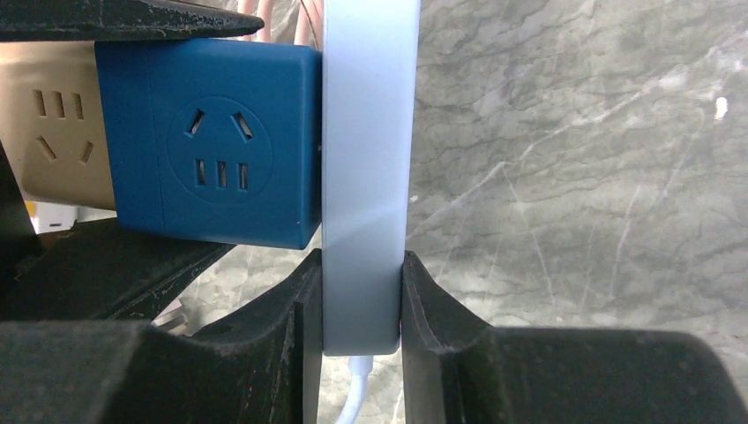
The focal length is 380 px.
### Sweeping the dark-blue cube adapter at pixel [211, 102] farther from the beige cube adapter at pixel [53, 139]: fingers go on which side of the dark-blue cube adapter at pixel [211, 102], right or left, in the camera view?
left

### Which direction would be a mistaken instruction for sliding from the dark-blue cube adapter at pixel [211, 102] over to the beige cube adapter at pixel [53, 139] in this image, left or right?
right

